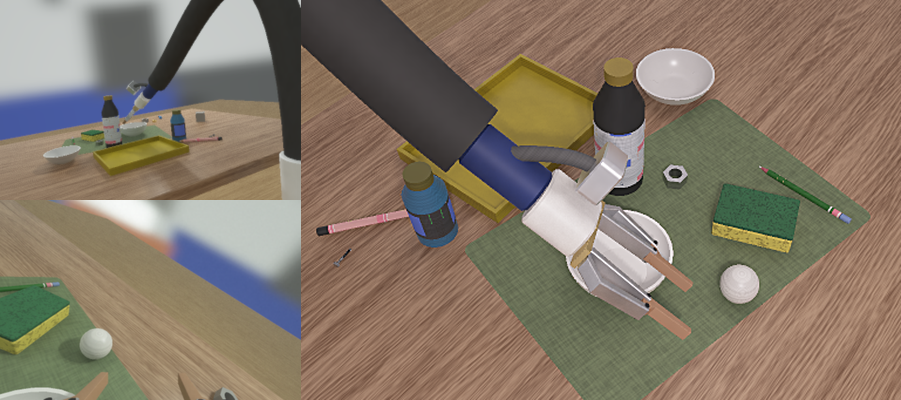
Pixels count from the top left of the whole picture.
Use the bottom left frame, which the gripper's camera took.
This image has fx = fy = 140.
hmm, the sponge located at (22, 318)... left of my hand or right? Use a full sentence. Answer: To grasp the sponge located at (22, 318), the jaws have to slide left.
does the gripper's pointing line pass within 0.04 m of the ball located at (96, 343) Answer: no
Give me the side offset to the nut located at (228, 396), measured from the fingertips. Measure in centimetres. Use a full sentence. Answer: The horizontal offset in the image from the tool tip to the nut located at (228, 396) is 13.0 cm right.
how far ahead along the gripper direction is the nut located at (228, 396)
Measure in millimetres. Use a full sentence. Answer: To be level with the nut located at (228, 396), the gripper must still advance 89 mm.
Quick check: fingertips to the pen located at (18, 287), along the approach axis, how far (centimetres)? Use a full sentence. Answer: Counting only the direction the gripper points, the pen located at (18, 287) is ahead of the jaw tips by 7.8 cm.
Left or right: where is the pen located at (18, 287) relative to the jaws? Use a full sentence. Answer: To line up with the pen located at (18, 287), the gripper must shift left.
